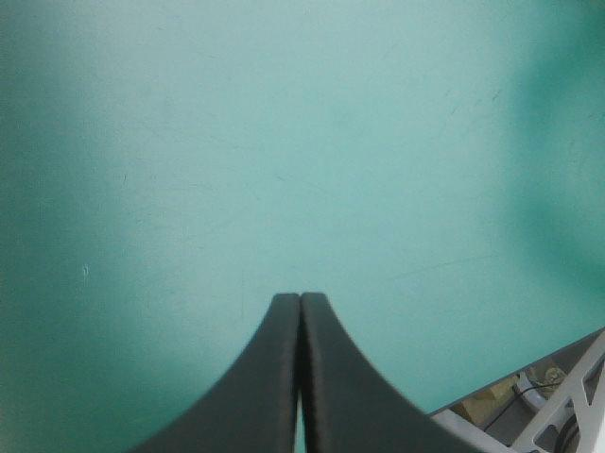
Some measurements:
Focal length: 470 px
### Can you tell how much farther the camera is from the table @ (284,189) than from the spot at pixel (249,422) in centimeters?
By about 29.8cm.

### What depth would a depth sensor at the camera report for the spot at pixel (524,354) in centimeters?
It's 36.3cm away.

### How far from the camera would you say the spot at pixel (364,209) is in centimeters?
37.4cm, roughly.

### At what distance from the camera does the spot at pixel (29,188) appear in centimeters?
I'd estimate 31.9cm.

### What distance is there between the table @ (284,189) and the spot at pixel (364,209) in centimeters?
The distance is about 6.7cm.

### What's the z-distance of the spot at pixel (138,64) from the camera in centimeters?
The depth is 37.0cm.

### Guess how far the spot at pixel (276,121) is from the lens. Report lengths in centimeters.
Roughly 38.3cm from the viewpoint.

